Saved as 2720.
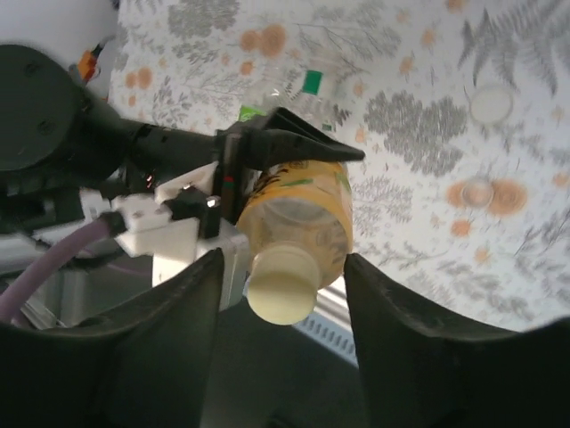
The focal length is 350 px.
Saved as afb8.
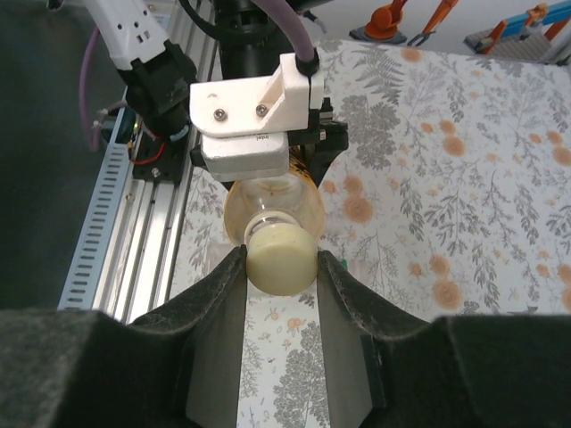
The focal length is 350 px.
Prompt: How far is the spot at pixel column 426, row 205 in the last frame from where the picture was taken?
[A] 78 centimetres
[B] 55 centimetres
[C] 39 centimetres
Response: B

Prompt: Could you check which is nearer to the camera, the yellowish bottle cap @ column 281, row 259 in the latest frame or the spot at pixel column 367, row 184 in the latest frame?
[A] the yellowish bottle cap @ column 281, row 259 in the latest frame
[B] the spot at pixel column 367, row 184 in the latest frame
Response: A

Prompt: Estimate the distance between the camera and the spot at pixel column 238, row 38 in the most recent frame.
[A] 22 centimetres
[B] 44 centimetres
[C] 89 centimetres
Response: A

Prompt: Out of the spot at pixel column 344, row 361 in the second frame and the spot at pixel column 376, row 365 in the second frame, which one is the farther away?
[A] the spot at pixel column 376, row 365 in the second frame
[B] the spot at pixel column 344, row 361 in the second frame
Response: B

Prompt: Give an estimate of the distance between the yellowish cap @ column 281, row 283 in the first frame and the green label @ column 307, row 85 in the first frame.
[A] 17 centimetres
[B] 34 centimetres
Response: B

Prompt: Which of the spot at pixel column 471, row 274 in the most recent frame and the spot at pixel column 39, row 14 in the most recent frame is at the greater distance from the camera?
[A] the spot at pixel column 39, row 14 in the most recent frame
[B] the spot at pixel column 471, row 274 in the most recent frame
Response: A

